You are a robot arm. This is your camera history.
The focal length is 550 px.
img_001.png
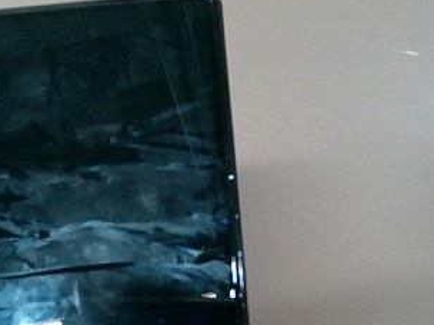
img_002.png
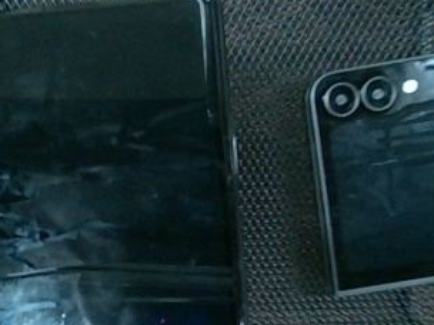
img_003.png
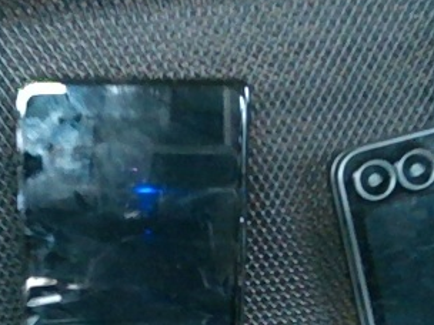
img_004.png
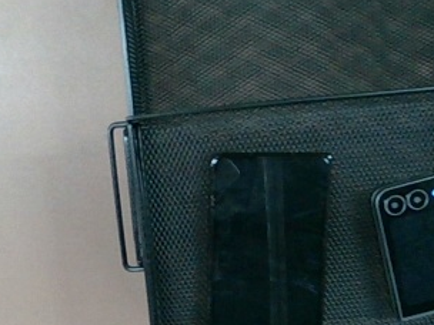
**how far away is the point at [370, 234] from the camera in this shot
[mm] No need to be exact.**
356

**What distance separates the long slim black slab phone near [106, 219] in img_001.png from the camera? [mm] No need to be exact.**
141

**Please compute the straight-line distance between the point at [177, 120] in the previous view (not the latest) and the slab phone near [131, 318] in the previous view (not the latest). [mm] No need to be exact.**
63

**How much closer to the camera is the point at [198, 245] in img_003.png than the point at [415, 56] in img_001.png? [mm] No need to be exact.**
242

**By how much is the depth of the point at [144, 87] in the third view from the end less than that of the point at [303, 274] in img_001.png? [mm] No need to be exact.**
231

